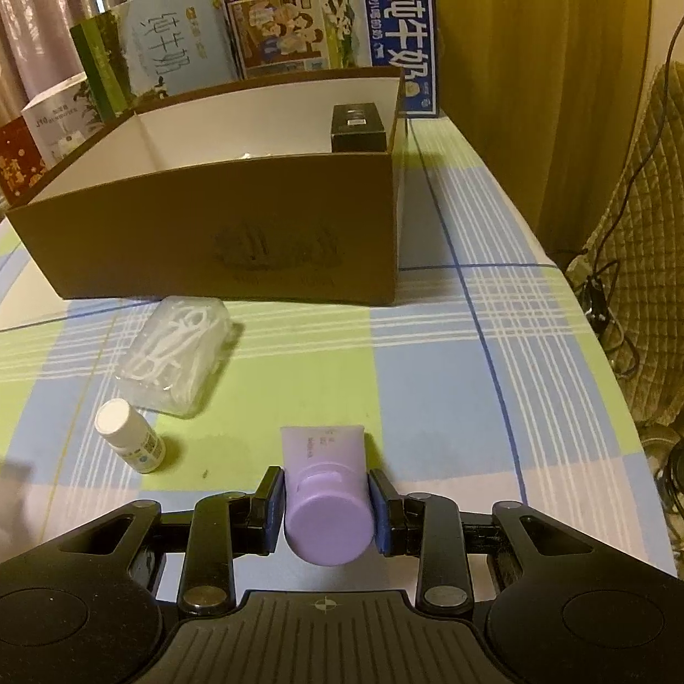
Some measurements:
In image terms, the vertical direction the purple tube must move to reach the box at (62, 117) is up.
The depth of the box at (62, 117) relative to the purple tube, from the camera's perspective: farther.
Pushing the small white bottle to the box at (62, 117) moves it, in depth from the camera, farther
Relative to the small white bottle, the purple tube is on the right in the image.
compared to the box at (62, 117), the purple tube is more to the right in this shot.
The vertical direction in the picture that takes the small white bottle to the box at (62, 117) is up.
